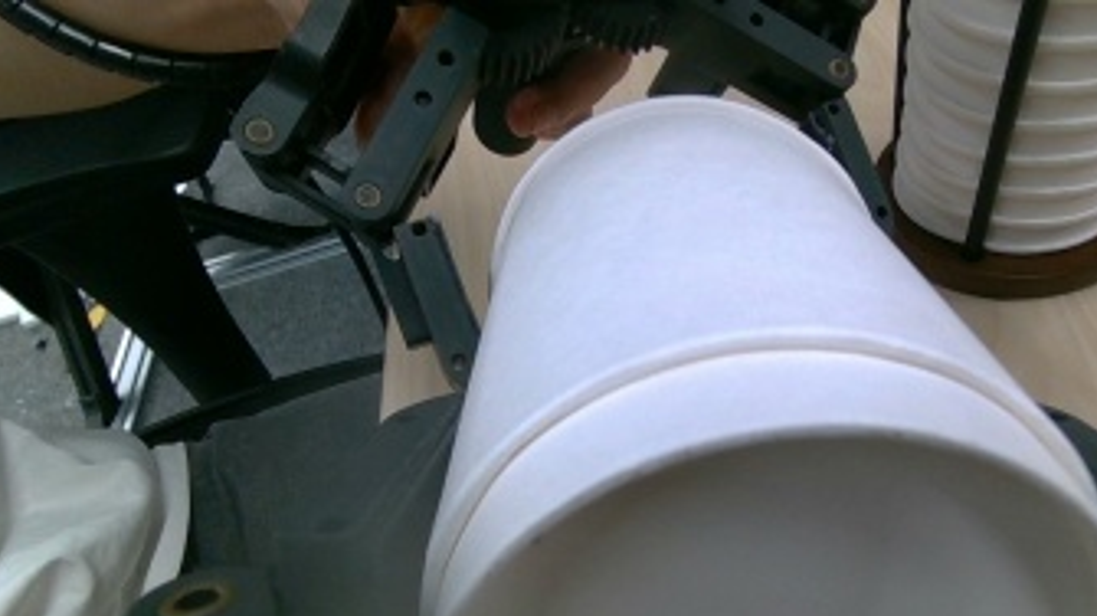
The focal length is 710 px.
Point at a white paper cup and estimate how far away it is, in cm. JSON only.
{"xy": [787, 581], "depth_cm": 6.8}
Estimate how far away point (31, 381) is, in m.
1.30
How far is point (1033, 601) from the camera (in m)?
0.07
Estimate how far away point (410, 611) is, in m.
0.07
